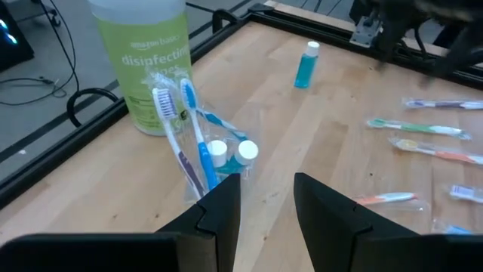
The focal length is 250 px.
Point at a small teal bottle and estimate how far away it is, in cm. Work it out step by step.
Position in the image: (309, 59)
Endpoints: (301, 87), (314, 41)
Size in pixels = sqrt((314 - 301)^2 + (87 - 41)^2) = 48 px
Real size ≈ 9.2 cm
Depth = focal length * real size / size in pixels = 250 * 9.2 / 48 = 47.9 cm
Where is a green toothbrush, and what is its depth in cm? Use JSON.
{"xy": [378, 123], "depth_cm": 44.3}
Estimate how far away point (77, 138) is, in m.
0.358
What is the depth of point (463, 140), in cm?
43.4
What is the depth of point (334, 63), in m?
0.578
